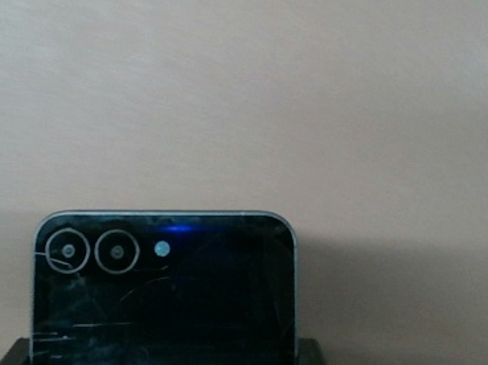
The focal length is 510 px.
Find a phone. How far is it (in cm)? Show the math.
Pixel: (163, 343)
Edges: (31, 343), (296, 343)
Apparent size = 296 − 31 = 265 px
Actual size ≈ 7.1 cm
Distance = focal length × actual size ÷ apparent size = 510 × 7.1 ÷ 265 = 13.7 cm
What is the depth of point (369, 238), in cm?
21.4
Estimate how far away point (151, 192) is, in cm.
20.9
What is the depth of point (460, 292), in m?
0.217
